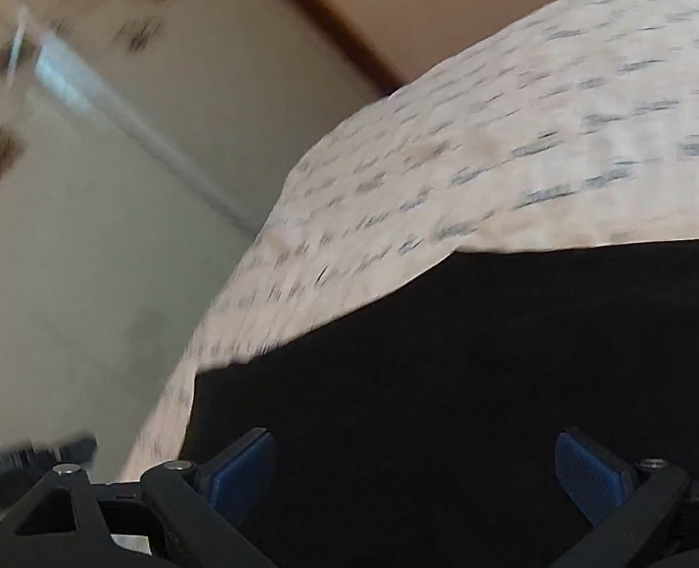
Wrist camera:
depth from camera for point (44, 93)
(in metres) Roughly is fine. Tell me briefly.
Looking through the camera, point (44, 93) is about 0.90 m away.
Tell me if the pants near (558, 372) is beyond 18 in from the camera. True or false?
False.
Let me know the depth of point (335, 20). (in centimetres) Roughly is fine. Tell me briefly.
The z-distance from the camera to point (335, 20) is 152 cm.
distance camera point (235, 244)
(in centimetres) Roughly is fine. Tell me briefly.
Measured from the camera, point (235, 244) is 113 cm away.
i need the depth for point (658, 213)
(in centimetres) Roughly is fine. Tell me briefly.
The distance from the camera to point (658, 213) is 22 cm.
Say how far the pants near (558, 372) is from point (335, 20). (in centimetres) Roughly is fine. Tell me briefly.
As the crow flies, the pants near (558, 372) to point (335, 20) is 162 cm.
